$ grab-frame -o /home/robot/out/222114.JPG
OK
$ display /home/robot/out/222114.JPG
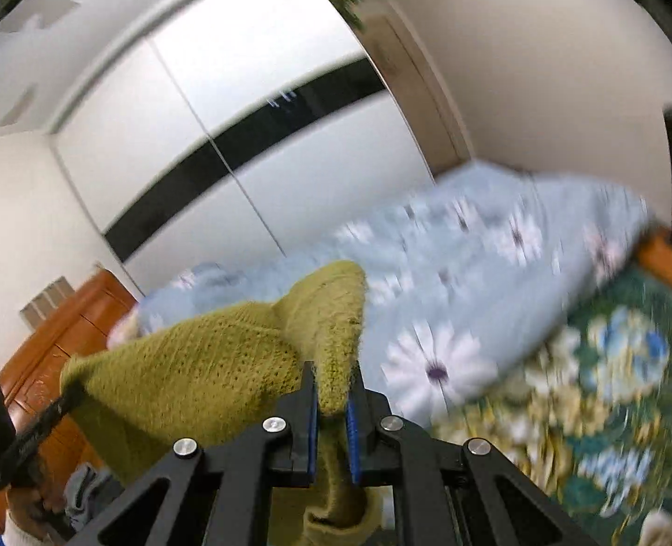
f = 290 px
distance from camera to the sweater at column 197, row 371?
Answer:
about 131 millimeters
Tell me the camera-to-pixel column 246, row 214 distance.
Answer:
about 1629 millimeters
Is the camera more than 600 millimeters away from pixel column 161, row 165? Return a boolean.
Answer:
true
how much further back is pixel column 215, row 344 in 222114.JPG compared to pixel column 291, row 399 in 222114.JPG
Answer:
about 45 millimeters
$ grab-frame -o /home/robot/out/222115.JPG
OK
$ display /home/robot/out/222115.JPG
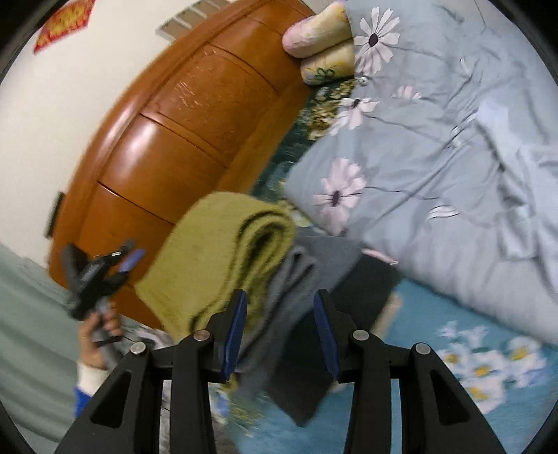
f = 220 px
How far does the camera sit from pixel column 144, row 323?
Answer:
about 685 millimeters
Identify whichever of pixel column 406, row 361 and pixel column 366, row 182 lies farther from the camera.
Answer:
pixel column 366, row 182
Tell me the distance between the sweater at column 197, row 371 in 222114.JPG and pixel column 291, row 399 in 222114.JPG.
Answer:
about 69 millimeters
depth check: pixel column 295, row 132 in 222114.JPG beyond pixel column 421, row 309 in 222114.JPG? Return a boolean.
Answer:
true
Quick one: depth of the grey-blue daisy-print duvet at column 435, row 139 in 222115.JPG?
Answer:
about 290 millimeters
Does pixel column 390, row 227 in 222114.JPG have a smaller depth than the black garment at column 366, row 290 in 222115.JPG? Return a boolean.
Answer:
false
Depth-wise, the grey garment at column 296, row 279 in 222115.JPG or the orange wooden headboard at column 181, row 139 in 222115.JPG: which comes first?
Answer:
the grey garment
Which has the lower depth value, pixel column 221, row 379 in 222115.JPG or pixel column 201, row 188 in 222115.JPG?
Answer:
pixel column 221, row 379 in 222115.JPG
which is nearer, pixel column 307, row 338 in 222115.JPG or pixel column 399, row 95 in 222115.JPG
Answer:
pixel column 307, row 338 in 222115.JPG
